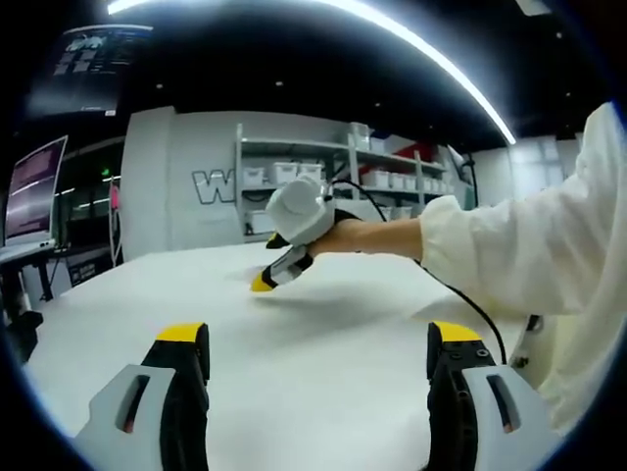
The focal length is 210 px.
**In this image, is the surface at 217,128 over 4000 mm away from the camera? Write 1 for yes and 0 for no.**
0

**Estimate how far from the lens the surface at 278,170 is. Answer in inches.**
89.9 in

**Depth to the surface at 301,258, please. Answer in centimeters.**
27.0 cm

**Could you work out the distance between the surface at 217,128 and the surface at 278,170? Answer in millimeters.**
1313 mm

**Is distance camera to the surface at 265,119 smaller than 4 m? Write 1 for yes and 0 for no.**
1

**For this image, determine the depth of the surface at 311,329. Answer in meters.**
0.225 m

